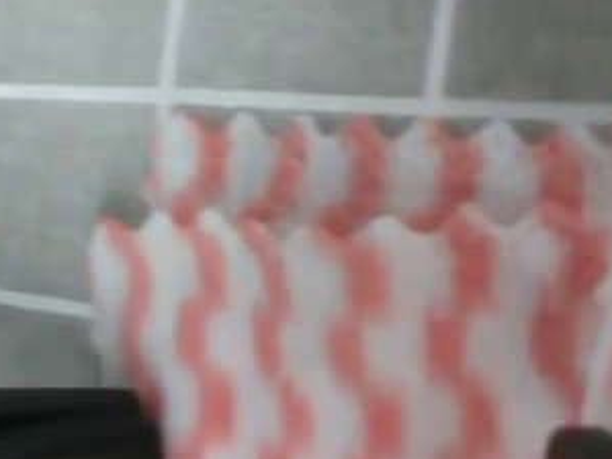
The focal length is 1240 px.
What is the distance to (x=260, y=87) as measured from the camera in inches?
8.03

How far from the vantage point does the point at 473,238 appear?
183 mm

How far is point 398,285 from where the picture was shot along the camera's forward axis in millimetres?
188

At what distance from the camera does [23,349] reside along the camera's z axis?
0.225 meters

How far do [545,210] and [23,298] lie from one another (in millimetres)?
98

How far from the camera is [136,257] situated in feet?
0.699

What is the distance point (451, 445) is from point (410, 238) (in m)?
0.031

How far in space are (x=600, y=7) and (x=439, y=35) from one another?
0.023 metres

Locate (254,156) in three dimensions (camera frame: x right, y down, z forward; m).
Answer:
(-0.008, -0.012, 0.203)

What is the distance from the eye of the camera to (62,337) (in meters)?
0.221

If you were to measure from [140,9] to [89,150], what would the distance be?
0.087 feet

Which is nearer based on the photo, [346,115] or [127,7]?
[346,115]

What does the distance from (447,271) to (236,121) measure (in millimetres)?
45

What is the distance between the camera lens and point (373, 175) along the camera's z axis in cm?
19.2

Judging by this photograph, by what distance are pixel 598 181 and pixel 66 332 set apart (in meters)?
0.097

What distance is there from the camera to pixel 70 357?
220 millimetres

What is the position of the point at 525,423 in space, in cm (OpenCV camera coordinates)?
(3.0, 2.7, 17.7)

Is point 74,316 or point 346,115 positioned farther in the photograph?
point 74,316

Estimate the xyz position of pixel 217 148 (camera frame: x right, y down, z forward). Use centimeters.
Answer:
(-1.4, -1.3, 20.6)

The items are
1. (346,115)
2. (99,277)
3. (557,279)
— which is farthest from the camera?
(99,277)

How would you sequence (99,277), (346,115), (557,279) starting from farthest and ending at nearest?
(99,277)
(346,115)
(557,279)

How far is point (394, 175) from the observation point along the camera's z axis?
0.624 feet
